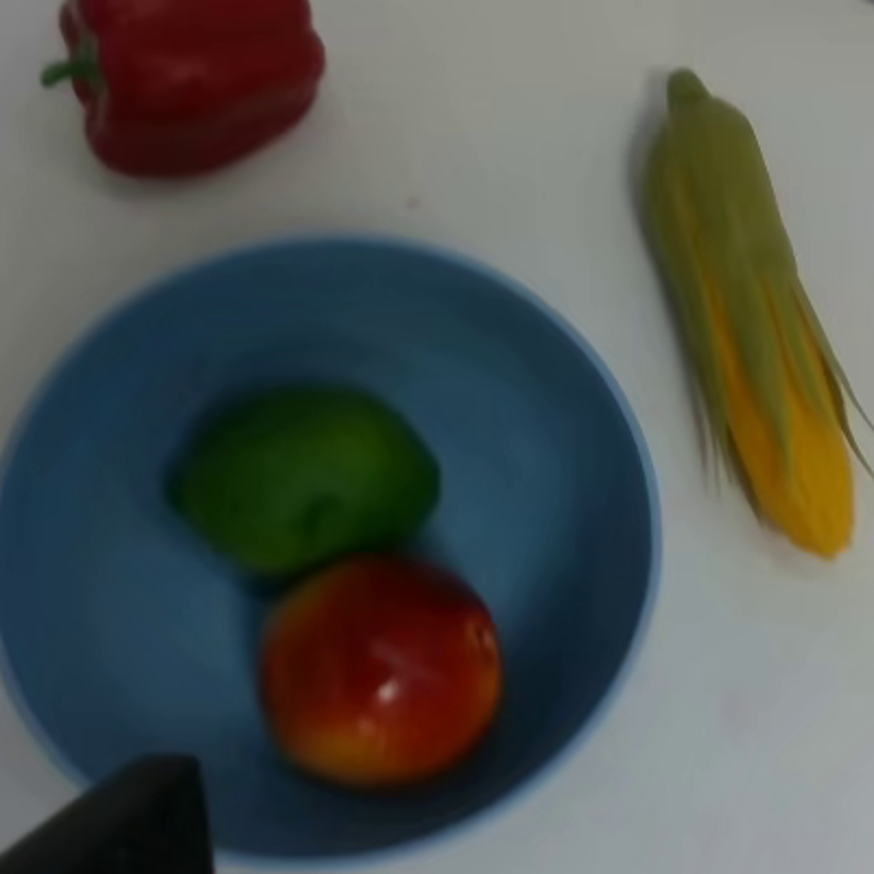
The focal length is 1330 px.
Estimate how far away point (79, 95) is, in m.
0.483
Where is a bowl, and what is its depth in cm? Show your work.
Pixel: (123, 628)
Opposite edges: (322, 239), (322, 857)
Size in the image = 857 - 239 = 618 px
Physical size ~ 18.8 cm
Distance from the camera = focal length * physical size / size in the image = 1330 * 18.8 / 618 = 40.5 cm
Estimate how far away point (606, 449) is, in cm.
44.0
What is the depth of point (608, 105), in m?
0.553
